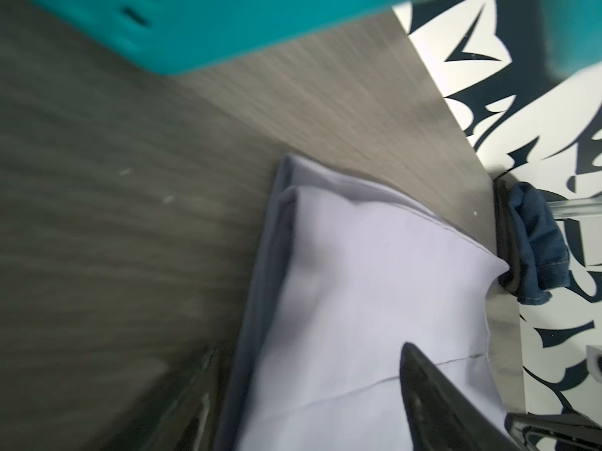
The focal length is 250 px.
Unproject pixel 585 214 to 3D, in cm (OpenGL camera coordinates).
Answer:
(71.7, 2.6, -61.8)

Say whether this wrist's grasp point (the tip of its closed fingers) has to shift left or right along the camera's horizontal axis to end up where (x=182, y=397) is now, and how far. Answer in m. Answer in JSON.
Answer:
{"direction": "left", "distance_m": 0.034}

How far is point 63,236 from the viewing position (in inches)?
2.91

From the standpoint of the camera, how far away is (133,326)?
0.084 metres

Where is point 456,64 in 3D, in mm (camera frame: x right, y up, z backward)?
(205, 200, -321)

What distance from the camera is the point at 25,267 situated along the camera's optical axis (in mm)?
69

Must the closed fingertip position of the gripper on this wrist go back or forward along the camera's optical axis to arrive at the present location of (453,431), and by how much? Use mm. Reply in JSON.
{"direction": "back", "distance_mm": 34}

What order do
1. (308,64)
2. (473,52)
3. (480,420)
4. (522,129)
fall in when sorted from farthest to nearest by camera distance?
1. (522,129)
2. (473,52)
3. (308,64)
4. (480,420)

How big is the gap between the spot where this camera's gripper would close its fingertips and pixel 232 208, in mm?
64

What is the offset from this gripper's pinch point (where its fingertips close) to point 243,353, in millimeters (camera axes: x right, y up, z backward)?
(-25, -2, -12)

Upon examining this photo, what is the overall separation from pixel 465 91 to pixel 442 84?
3.8 centimetres

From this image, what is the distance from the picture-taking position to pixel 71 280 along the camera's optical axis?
7.5cm

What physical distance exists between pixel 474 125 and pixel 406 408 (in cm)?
47.9

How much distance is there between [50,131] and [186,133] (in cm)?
3.8

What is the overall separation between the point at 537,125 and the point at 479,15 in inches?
9.85

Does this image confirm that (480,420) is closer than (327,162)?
Yes

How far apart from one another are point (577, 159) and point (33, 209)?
0.744 meters

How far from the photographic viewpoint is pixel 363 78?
191 millimetres

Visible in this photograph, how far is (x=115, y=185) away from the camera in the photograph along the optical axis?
8.2 cm

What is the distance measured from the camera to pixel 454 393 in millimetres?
70

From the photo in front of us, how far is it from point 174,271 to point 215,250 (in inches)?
0.65

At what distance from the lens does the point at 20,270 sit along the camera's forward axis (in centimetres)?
6.8

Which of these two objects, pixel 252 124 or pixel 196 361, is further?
pixel 252 124

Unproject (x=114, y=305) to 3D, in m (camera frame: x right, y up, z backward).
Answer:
(-0.058, -0.023, -0.081)

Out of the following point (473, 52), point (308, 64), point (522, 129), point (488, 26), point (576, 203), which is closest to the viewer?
point (308, 64)

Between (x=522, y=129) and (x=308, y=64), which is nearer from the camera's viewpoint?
(x=308, y=64)

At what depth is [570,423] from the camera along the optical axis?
24.0cm
